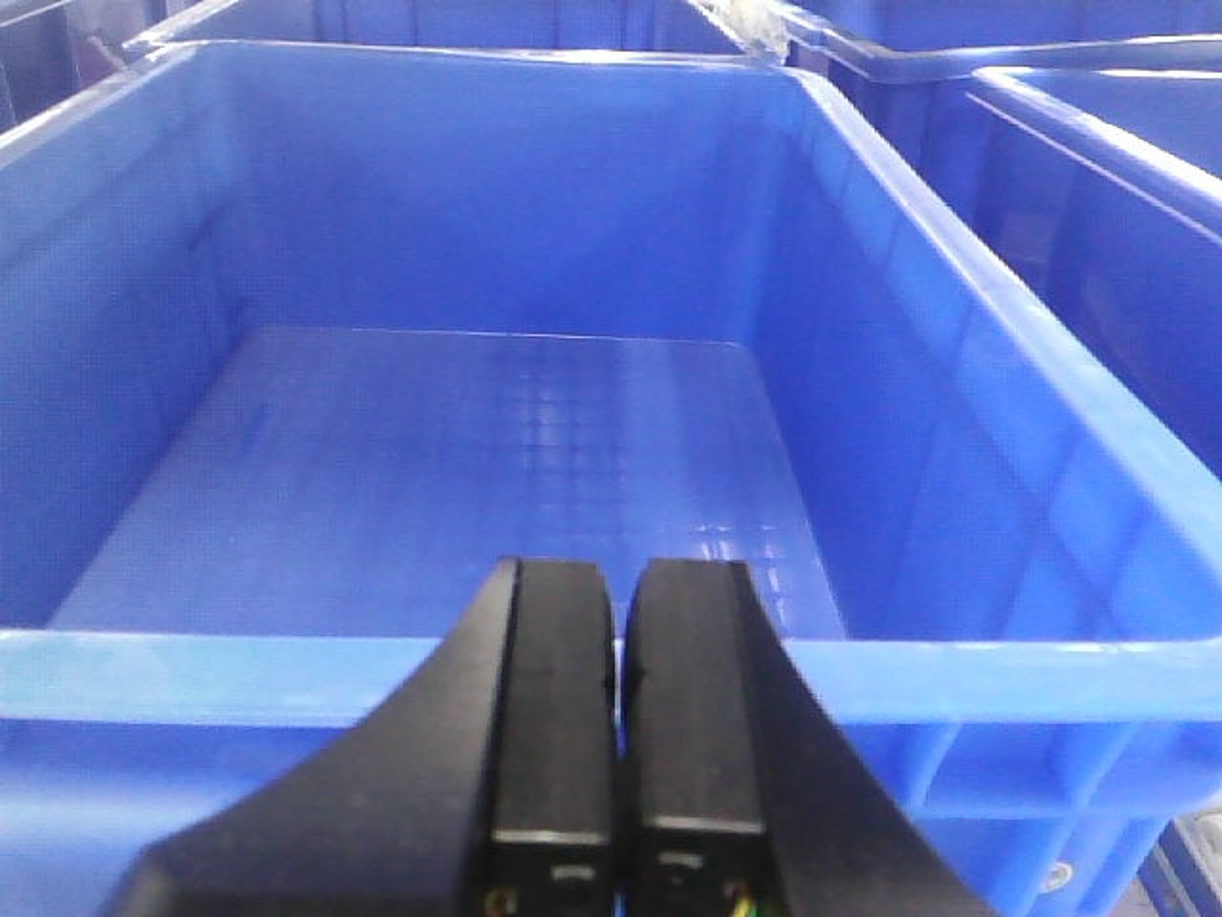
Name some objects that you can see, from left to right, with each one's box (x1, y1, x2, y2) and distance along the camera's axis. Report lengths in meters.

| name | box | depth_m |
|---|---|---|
| blue plastic bin | [0, 42, 1222, 917] | 0.540 |
| blue plastic bin | [779, 4, 1222, 195] | 0.585 |
| blue plastic bin | [934, 71, 1222, 474] | 0.424 |

